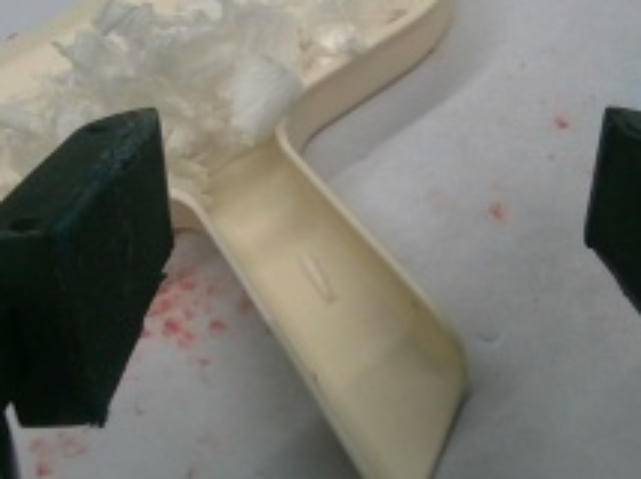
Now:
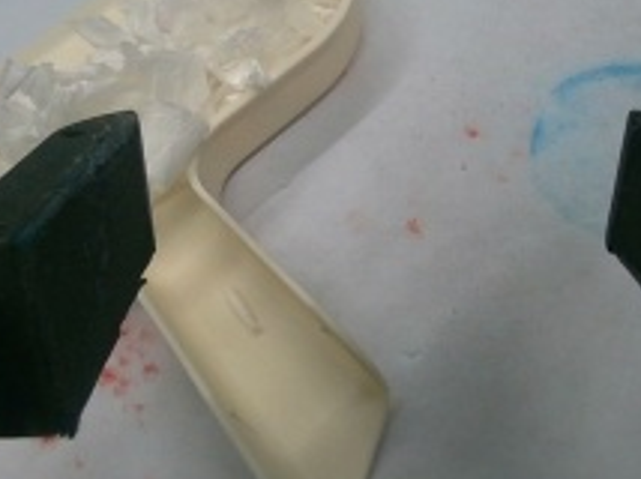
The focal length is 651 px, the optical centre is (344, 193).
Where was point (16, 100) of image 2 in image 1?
[111, 38]
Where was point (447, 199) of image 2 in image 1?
[533, 187]
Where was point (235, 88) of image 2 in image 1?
[327, 51]
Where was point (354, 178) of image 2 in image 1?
[437, 156]
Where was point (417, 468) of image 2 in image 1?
[489, 453]
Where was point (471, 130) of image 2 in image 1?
[561, 120]
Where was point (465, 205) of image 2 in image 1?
[551, 195]
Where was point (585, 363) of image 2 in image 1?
out of view
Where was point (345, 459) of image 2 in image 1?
[415, 436]
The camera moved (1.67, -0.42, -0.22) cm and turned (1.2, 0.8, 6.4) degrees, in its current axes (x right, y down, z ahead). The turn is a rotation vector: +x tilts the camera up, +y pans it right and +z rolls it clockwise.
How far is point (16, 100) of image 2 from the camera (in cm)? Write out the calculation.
Match in image 1: (111, 38)
Lens distortion: small
With the camera's turn undone = (111, 38) rotated by (-1.2, -0.8, -6.4) degrees = (87, 79)
Disparity in x = 87 - 16 = 71 px
Pixels from centre = 87 - 344 = -257 px
Depth = (focal length * move right - pixels from centre * move ahead) / disparity = (651 * 1.67 - (-257) * (-0.22)) / 71 = (1087.17 - 56.54) / 71 = 1030.63 / 71 = 14.5 cm
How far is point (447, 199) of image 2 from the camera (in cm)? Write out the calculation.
Match in image 1: (533, 187)
Lens distortion: small
With the camera's turn undone = (533, 187) rotated by (-1.2, -0.8, -6.4) degrees = (522, 180)
Disparity in x = 522 - 447 = 75 px
Pixels from centre = 522 - 344 = 178 px
Depth = (focal length * move right - pixels from centre * move ahead) / disparity = (651 * 1.67 - 178 * (-0.22)) / 75 = (1087.17 - (-39.16)) / 75 = 1126.33 / 75 = 15.0 cm
